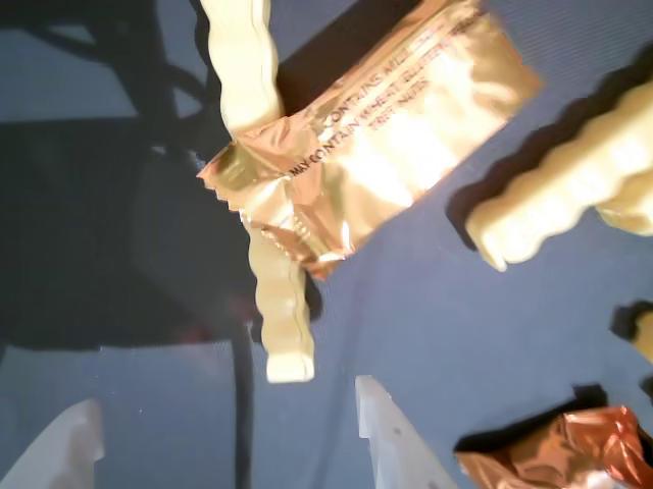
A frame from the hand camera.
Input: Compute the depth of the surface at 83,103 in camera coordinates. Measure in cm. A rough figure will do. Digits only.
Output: 11
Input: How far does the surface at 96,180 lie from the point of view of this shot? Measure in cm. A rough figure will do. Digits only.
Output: 11
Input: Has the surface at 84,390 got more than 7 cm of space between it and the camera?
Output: yes
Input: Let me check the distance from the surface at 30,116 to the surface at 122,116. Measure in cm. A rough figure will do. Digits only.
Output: 3
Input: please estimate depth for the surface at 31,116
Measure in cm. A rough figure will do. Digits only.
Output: 11
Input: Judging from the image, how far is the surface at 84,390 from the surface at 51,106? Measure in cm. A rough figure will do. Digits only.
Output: 10
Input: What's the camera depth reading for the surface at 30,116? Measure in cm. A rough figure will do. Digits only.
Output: 11
